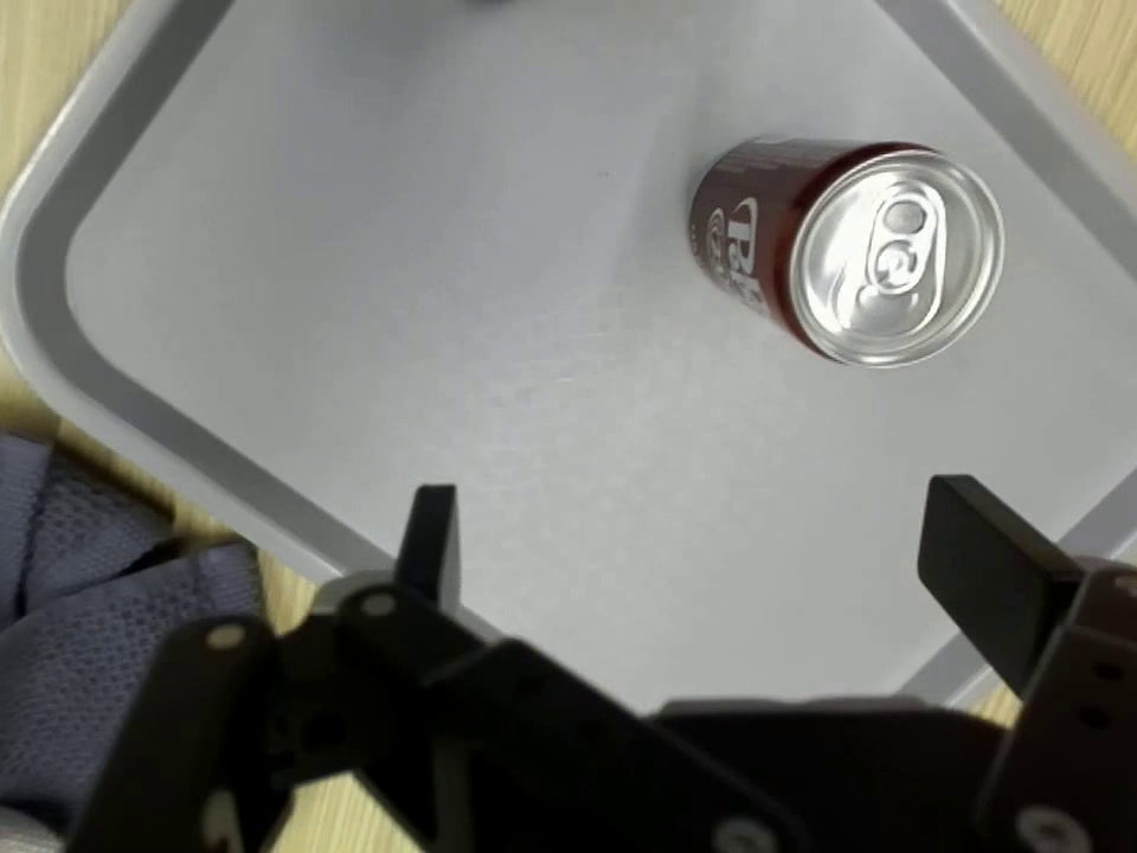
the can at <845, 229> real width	5 centimetres
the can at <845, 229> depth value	21 centimetres
